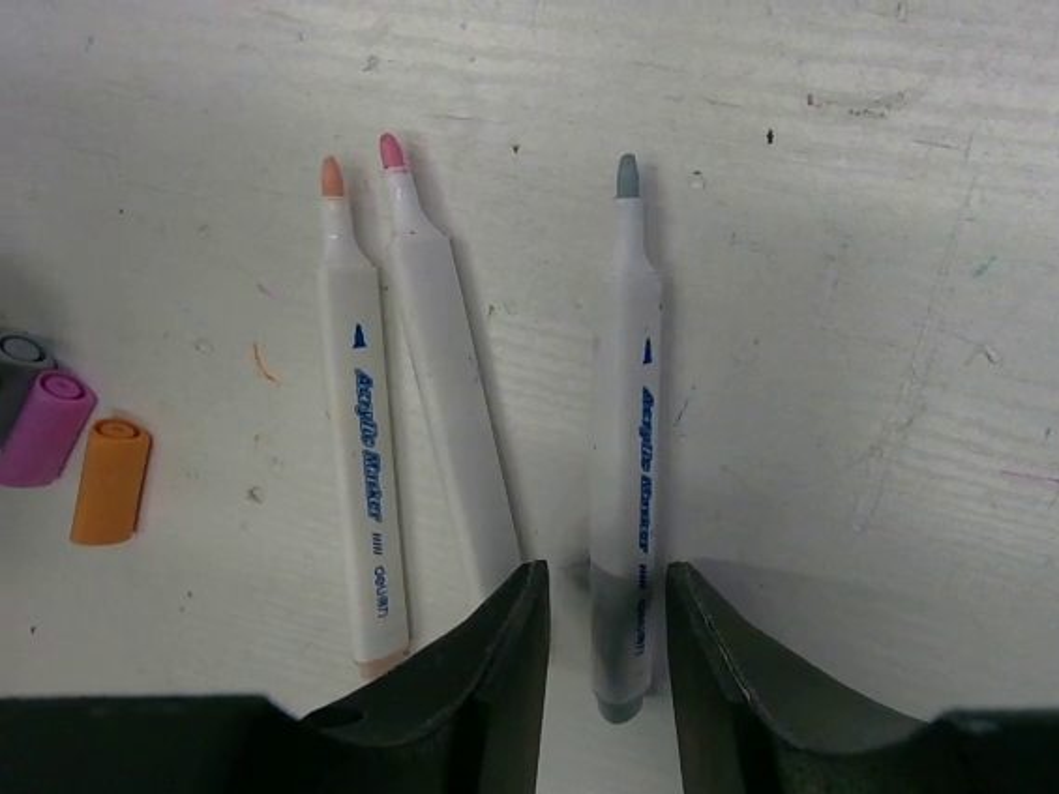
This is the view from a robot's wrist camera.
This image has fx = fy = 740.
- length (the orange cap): 32 mm
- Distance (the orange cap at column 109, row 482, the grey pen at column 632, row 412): 127 mm
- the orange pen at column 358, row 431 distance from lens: 151 mm
